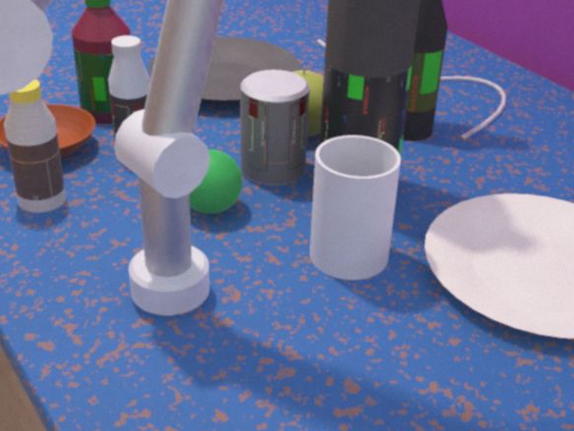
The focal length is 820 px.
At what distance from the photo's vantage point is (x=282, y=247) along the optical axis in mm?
823

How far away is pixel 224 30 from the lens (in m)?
1.289

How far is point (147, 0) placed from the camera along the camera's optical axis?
4.557ft

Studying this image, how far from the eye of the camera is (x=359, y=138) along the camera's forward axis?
2.570 ft

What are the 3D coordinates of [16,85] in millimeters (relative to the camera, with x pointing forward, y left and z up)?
(447, 146, 70)

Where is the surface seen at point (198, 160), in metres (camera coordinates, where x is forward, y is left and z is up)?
(0.667, 0.071, 0.044)

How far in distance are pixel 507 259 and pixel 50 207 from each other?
471 millimetres

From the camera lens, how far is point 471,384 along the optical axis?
676 mm

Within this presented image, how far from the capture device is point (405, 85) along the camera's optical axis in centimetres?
82.2

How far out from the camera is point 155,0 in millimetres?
1390

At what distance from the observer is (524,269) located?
0.800 meters

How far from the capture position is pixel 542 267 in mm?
803

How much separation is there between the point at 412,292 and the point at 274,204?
0.635ft

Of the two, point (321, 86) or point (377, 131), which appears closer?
point (377, 131)

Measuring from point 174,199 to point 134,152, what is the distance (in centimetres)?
5.2

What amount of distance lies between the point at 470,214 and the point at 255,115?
24.8 cm

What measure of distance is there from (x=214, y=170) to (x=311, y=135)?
206 millimetres

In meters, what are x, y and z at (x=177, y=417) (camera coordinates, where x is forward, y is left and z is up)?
(0.637, 0.085, -0.156)

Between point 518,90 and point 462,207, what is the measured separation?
351 millimetres
